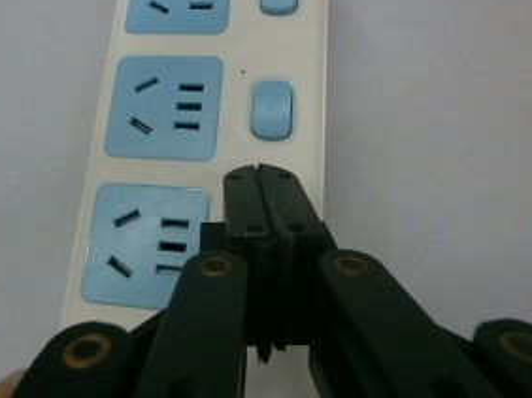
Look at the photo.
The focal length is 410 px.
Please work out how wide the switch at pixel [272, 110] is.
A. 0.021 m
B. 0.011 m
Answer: B.
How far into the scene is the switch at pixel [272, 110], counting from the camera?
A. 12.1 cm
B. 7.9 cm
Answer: A.
